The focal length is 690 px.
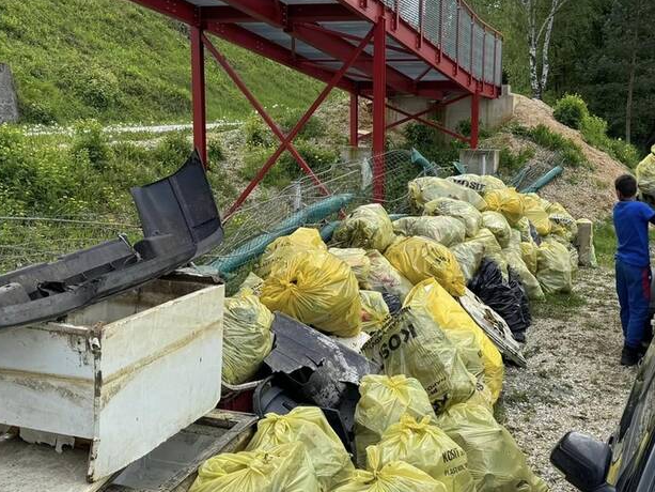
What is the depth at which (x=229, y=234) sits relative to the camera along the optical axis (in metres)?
6.67

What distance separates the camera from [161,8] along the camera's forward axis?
8933mm

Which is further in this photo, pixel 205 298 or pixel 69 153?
pixel 69 153

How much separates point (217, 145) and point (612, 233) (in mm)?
7942

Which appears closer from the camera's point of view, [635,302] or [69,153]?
[635,302]

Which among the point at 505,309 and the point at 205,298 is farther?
the point at 505,309

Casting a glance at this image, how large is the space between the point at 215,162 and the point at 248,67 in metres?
22.6

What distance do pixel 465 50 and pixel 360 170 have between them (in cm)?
479

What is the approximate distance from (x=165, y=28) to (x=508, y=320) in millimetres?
30048

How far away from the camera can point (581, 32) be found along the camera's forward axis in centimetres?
3023

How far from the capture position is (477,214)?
794cm

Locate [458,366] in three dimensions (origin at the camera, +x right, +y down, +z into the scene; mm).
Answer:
(814, 743, 4234)

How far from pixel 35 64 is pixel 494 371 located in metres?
20.8

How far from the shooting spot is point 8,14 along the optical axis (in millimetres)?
24286

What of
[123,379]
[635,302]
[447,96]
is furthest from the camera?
[447,96]

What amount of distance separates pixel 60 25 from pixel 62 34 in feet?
2.54

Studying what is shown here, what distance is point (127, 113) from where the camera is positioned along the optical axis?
2294 cm

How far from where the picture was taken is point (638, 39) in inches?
1124

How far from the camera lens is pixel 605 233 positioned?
1251 centimetres

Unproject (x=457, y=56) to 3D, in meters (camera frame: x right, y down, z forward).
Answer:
(2.50, -3.64, 13.01)

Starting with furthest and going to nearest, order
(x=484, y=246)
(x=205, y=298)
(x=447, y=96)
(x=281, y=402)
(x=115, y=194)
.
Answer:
(x=447, y=96), (x=115, y=194), (x=484, y=246), (x=281, y=402), (x=205, y=298)

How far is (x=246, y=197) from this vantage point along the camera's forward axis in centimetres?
1086

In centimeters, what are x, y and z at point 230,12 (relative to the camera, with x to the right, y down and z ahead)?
(-130, -318, 957)
